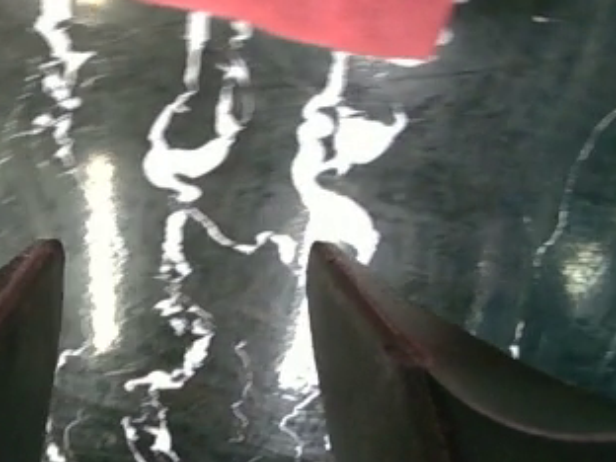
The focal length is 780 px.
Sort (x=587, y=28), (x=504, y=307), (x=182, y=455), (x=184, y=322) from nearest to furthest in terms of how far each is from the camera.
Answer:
(x=587, y=28)
(x=504, y=307)
(x=184, y=322)
(x=182, y=455)

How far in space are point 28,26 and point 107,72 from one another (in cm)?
2.2

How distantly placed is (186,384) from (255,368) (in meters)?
0.029

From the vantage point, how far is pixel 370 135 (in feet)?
0.624

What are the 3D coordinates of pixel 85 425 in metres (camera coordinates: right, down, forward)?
(-0.088, 0.077, 0.303)

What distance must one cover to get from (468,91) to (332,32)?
3.5 centimetres

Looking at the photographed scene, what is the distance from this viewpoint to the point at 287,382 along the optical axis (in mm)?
263

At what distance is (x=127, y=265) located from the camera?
0.236 metres

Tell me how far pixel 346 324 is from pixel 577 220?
0.104 metres

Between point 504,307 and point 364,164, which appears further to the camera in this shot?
point 504,307

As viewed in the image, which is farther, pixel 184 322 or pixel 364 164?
pixel 184 322

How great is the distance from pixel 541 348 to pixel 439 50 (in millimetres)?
102

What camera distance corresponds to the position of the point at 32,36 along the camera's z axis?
182 millimetres

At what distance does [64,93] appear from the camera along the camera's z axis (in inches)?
7.59

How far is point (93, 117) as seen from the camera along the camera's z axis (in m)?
0.197

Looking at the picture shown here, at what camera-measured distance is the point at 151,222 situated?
0.725 ft

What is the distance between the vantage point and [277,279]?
230mm

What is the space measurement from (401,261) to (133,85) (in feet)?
0.284

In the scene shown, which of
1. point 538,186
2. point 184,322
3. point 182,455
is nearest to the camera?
point 538,186

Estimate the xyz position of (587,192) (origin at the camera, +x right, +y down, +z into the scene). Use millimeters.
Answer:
(65, -10, 194)

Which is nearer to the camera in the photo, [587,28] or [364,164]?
[587,28]

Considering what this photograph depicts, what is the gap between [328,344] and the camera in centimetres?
13.2

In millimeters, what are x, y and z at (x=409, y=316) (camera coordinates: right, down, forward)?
(13, 11, 109)
